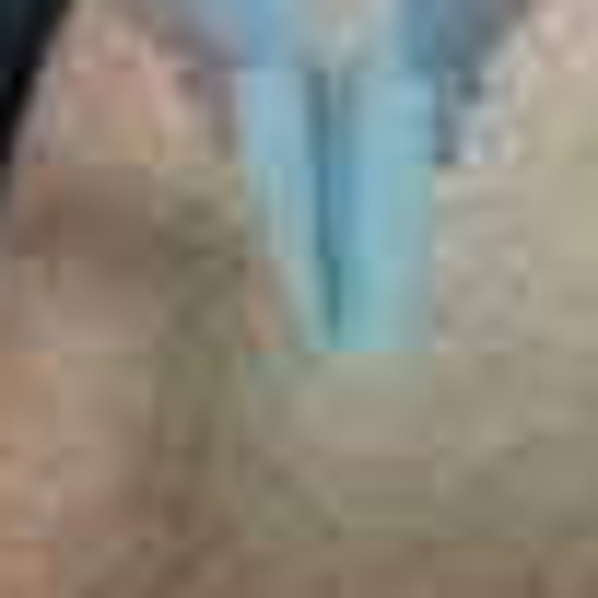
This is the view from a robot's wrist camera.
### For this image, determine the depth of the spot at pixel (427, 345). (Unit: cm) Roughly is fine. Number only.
35

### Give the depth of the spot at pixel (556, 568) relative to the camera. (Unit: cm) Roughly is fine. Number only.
31

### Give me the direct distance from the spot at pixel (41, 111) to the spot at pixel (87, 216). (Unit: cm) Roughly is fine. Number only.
5

